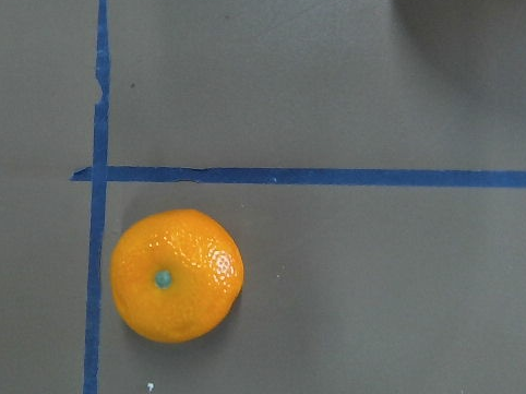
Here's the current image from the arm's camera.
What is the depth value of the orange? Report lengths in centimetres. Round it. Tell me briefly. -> The orange sits 27 cm from the camera.
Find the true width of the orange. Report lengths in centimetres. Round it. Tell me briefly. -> The width across the orange works out to 7 cm.
